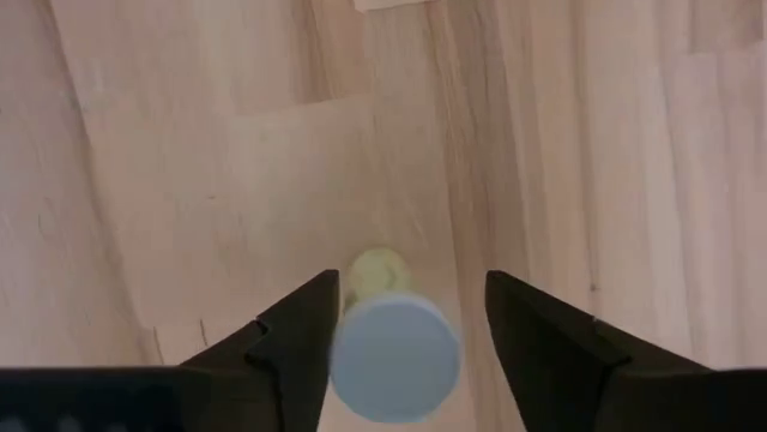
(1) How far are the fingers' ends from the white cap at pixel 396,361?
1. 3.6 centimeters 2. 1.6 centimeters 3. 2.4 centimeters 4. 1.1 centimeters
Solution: 1
